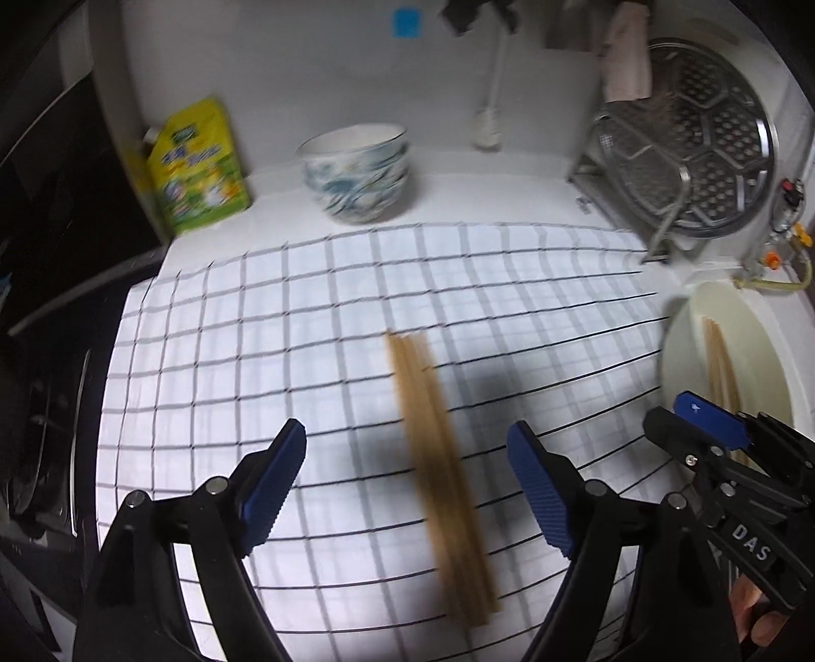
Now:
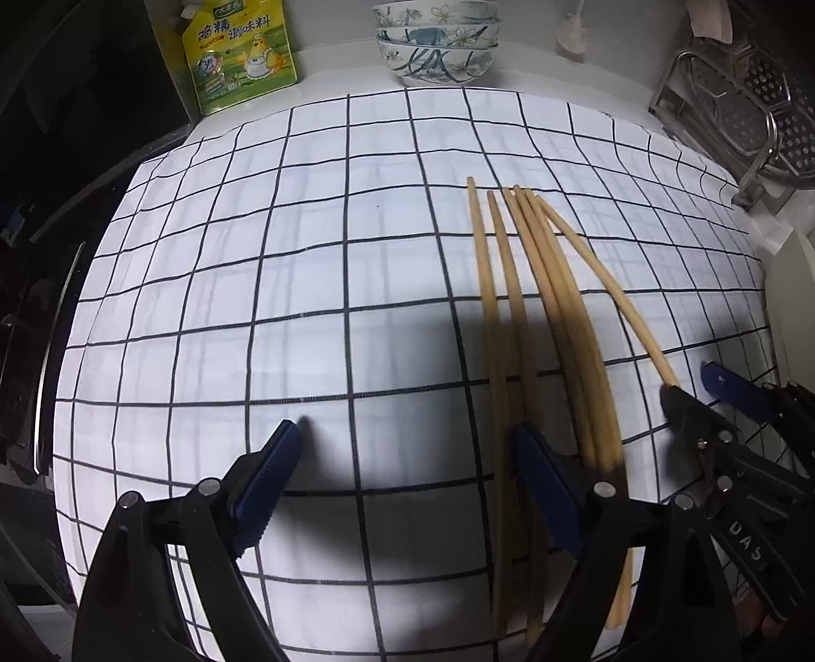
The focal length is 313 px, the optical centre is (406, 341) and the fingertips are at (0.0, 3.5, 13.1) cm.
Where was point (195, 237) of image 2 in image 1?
[188, 376]
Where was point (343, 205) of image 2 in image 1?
[286, 360]
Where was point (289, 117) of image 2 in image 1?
[243, 268]
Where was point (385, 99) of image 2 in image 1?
[313, 248]
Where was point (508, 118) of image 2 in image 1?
[408, 254]
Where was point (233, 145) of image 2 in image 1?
[203, 290]
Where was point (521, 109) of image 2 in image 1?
[419, 243]
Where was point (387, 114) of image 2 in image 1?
[315, 264]
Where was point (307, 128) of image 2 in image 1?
[258, 281]
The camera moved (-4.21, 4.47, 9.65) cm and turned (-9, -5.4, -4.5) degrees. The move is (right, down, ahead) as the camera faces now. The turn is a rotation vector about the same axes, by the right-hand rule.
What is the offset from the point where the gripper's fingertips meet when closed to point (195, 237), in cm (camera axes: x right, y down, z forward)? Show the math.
Same point in image 1: (188, 376)
Lens distortion: too large to triangulate
Estimated depth ~ 15.7 cm
Right of the camera ~ -13.4 cm
Down from the camera ~ -6.6 cm
From the fingertips = (right, down, depth) - fingertips = (-13.4, -6.6, 15.7) - (0.0, 3.5, 13.1) = (-13.4, -10.1, 2.6) cm
Would the fingertips close on that exact spot? no
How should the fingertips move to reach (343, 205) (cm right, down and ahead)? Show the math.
Same point in image 1: (286, 360)
Lens distortion: too large to triangulate
Estimated depth ~ 16.2 cm
Right of the camera ~ -3.5 cm
Down from the camera ~ -7.7 cm
From the fingertips = (right, down, depth) - fingertips = (-3.5, -7.7, 16.2) - (0.0, 3.5, 13.1) = (-3.5, -11.2, 3.1) cm
Would the fingertips close on that exact spot? no
